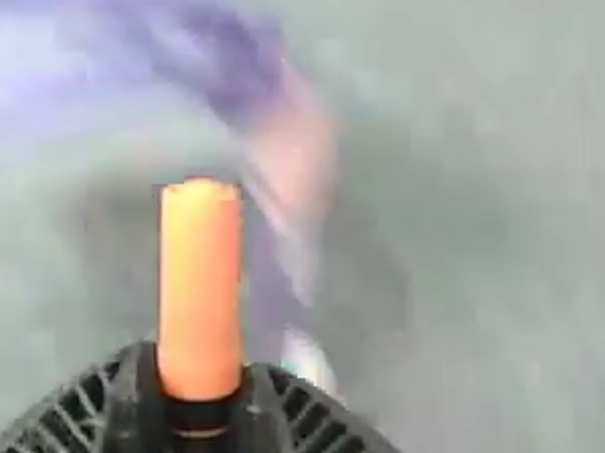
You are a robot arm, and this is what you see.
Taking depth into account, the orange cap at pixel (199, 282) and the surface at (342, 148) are 11 inches apart.
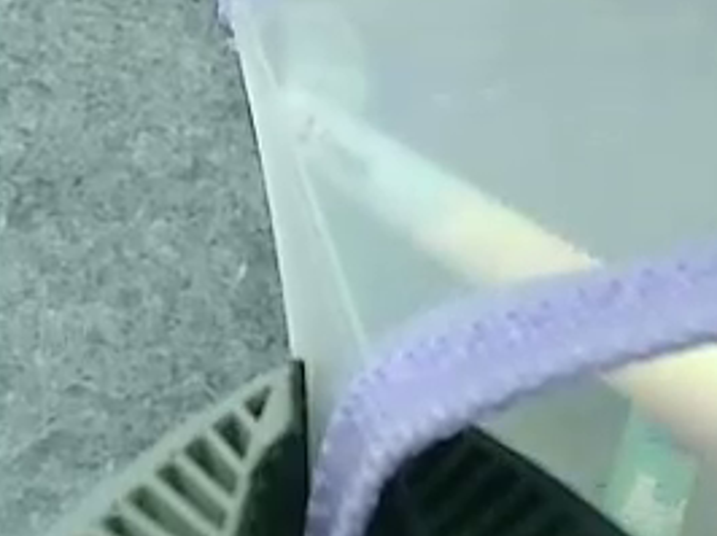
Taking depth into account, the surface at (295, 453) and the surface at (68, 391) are 6 inches apart.
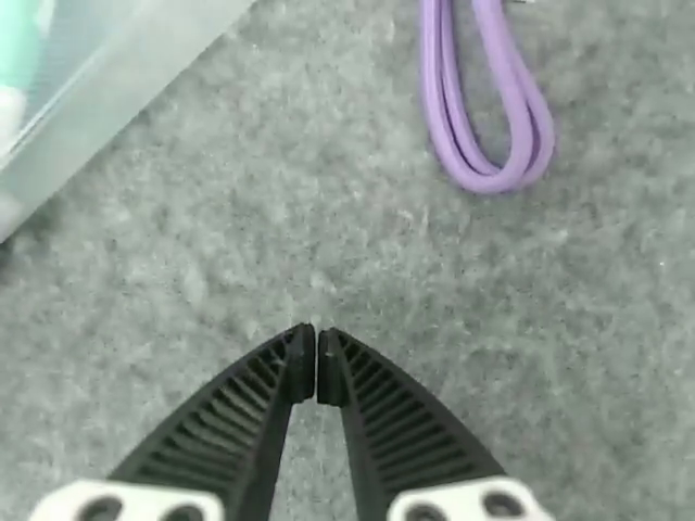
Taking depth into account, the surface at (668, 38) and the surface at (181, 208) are 6 inches apart.
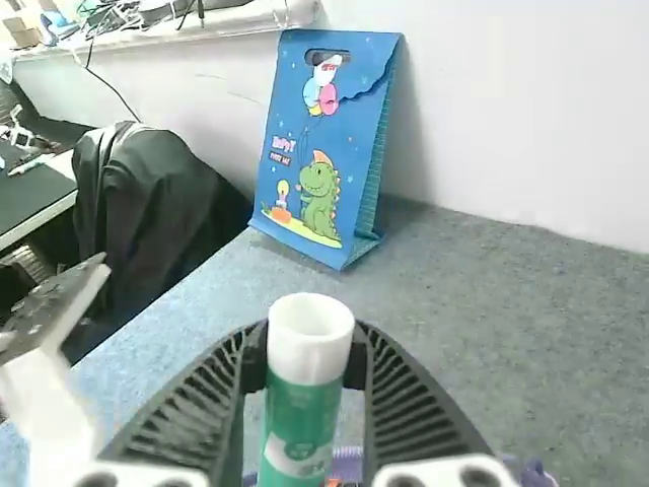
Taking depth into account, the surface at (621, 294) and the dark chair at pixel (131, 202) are 27 inches apart.
